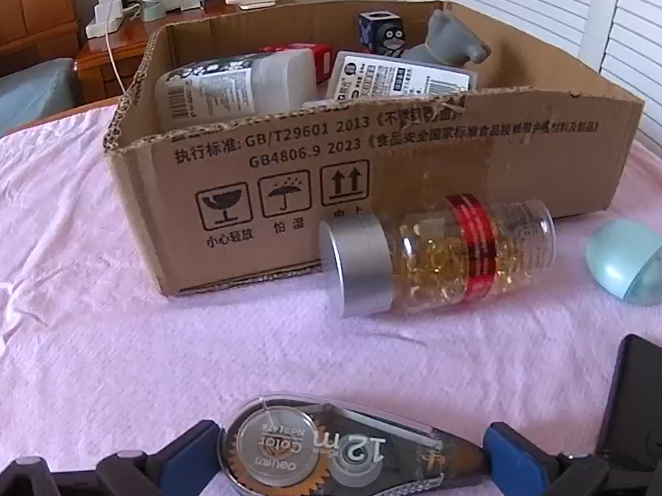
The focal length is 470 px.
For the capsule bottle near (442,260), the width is 1.6 inches.
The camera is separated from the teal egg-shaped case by 7.6 inches.
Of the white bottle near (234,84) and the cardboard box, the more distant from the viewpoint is the white bottle.
